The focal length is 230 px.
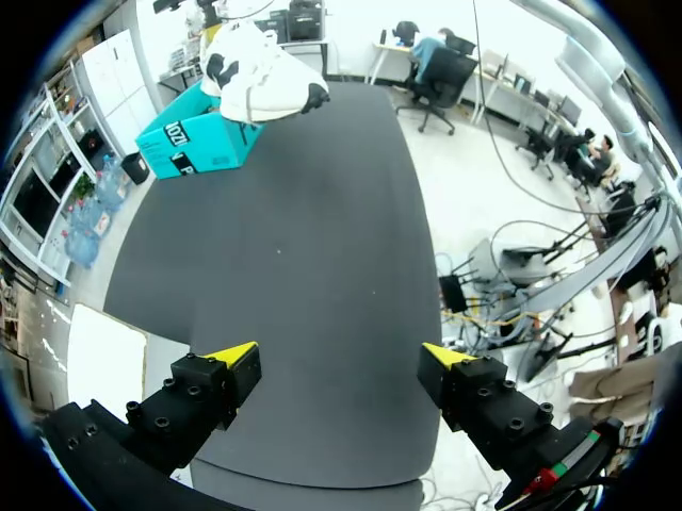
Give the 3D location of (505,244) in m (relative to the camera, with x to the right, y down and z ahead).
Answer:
(0.815, -0.085, 0.900)

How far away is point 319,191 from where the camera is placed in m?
0.43

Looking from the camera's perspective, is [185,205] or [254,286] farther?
[185,205]

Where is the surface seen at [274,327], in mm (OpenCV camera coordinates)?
(-98, 97, 310)

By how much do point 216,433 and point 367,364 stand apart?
0.26 metres

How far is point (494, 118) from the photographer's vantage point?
7.954 ft

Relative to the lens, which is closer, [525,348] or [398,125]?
[398,125]

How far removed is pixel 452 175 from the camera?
5.282 feet

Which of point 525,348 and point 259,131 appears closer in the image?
point 259,131

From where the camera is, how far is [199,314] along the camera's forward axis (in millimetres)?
307

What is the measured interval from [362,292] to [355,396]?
0.515ft

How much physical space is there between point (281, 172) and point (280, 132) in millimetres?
179

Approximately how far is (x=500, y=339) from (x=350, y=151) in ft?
3.33

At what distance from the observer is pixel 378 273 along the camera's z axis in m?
0.35

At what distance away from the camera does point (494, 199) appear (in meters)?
1.54

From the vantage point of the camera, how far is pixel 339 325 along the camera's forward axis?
31.7cm

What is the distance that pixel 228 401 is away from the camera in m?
0.07

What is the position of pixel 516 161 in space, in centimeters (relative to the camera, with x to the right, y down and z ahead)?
(210.8, -120.8, 190.0)

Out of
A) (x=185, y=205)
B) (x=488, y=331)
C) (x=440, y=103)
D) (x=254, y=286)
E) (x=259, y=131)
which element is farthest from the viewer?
(x=440, y=103)

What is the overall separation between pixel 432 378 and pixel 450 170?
195.2cm

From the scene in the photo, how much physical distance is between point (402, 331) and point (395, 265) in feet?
0.36

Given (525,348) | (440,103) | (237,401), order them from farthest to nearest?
(440,103) > (525,348) > (237,401)

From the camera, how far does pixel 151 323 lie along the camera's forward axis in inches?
11.38
